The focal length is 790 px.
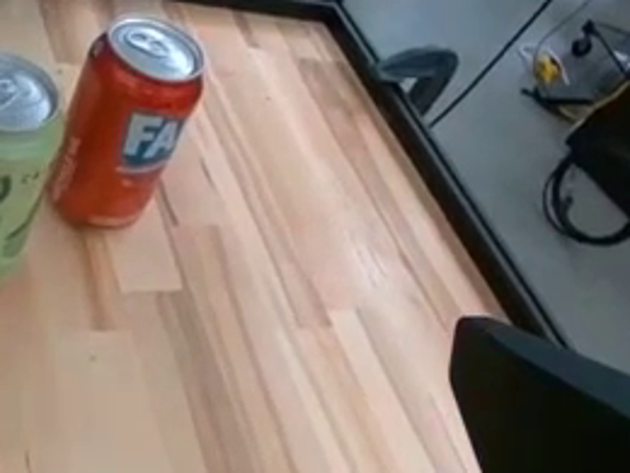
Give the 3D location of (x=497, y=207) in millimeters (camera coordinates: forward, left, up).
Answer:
(2395, -501, 85)

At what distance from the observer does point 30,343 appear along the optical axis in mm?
396

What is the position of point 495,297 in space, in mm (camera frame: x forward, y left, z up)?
(625, -129, -44)

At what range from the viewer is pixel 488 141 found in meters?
2.640

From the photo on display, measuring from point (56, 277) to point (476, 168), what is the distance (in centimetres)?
215.6

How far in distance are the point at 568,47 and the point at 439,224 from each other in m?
3.083

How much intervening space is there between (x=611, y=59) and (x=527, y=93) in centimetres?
63.9

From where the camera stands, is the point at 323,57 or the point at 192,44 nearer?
the point at 192,44

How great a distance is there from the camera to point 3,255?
377mm

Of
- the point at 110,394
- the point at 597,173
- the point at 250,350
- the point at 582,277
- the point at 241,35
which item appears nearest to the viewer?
the point at 110,394

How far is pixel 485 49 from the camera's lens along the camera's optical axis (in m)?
3.118

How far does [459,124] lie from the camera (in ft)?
8.635

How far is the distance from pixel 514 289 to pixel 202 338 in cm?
26.3

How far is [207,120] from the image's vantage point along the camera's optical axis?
0.598 m

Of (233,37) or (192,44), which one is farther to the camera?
(233,37)

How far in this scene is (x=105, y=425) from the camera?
389 millimetres

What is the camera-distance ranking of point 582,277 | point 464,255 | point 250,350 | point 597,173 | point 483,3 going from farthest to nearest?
point 483,3 → point 597,173 → point 582,277 → point 464,255 → point 250,350

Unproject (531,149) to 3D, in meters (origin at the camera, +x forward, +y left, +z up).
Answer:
(2.737, -0.678, 0.285)

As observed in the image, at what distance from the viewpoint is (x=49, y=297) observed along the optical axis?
1.382 feet

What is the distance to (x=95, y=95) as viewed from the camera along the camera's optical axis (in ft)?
1.327

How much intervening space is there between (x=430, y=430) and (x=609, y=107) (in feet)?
7.680

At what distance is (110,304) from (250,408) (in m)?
0.098

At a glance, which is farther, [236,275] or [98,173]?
[236,275]
